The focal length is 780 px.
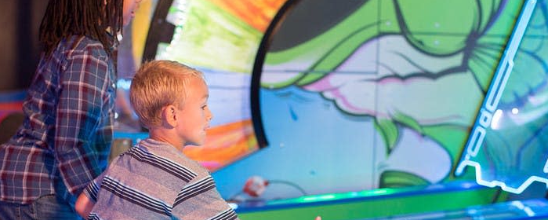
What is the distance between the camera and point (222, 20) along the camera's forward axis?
3541mm

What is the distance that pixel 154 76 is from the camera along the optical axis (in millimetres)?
1566

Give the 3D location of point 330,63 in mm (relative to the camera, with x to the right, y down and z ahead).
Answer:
(274, -226, 3791)

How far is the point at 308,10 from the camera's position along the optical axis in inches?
146

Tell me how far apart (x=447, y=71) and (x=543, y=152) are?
642 millimetres

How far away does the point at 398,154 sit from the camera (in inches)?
159

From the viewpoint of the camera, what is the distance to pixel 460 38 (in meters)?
4.10

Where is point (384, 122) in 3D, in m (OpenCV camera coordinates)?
(0.56, 0.06, 3.98)

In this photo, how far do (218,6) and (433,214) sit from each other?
1.33 metres

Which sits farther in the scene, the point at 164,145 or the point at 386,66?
the point at 386,66

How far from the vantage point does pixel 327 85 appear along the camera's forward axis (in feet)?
12.5

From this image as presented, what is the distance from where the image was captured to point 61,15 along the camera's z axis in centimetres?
183

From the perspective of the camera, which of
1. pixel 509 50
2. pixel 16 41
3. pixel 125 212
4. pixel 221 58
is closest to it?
pixel 125 212

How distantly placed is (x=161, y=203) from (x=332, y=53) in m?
2.36

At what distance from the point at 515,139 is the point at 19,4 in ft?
10.8

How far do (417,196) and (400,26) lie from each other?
85 cm

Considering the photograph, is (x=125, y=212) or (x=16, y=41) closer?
(x=125, y=212)

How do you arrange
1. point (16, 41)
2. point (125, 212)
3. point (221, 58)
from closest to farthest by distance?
point (125, 212), point (221, 58), point (16, 41)

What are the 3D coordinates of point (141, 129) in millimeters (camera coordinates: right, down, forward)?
(-560, 81, 3317)

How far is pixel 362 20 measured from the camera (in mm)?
3831

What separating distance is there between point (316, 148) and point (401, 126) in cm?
50

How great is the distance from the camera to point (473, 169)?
4.22 m

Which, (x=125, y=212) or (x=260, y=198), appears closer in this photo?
(x=125, y=212)
